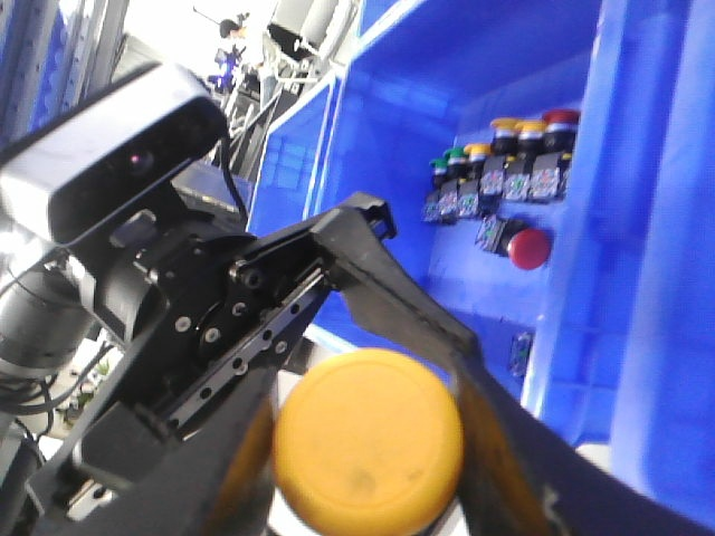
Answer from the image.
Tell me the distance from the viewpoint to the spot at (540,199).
0.499m
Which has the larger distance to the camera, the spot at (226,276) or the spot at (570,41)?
The spot at (570,41)
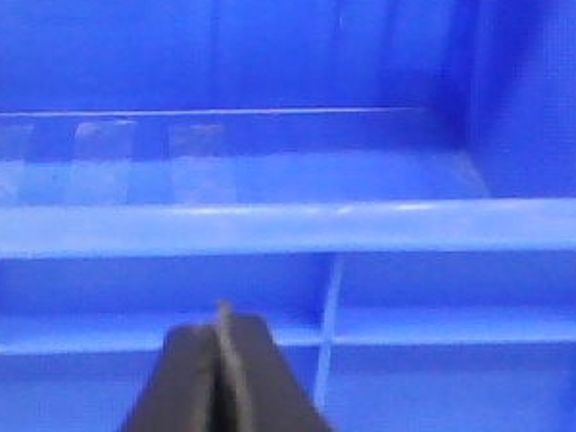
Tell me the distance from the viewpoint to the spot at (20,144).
0.479m
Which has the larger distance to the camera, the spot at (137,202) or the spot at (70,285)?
The spot at (137,202)
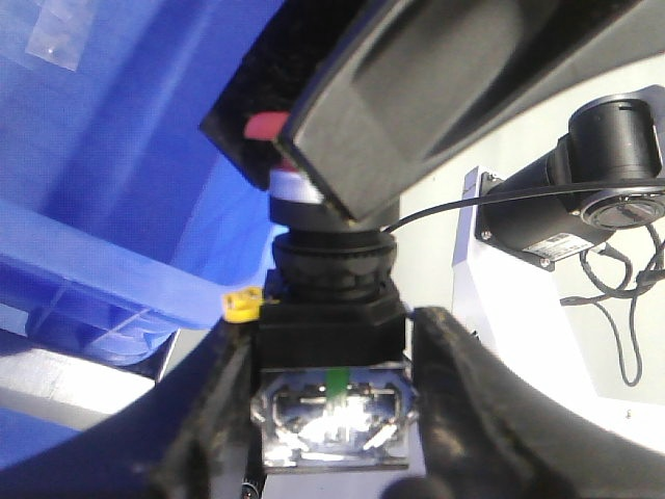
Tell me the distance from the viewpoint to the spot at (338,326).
0.106m
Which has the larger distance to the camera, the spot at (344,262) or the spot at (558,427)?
The spot at (344,262)
